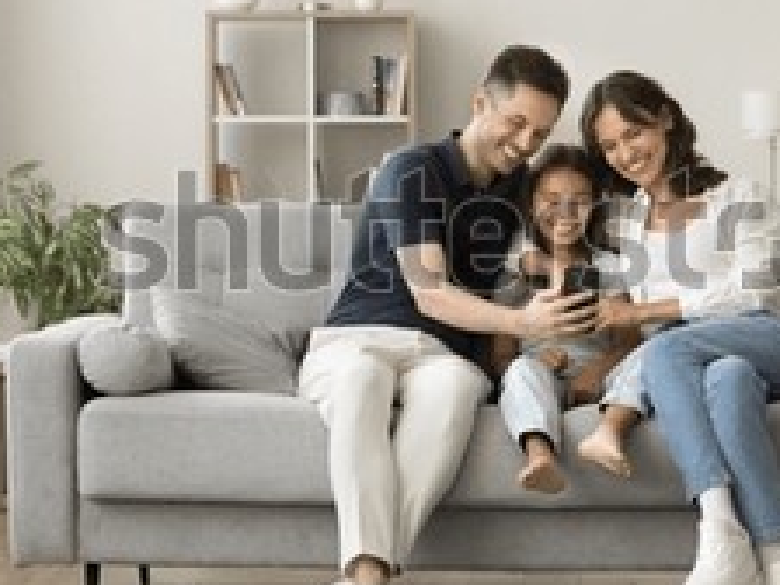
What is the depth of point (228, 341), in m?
5.023
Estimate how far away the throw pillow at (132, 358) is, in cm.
481.2
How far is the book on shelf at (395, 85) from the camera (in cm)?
822.7
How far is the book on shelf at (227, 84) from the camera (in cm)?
827.3
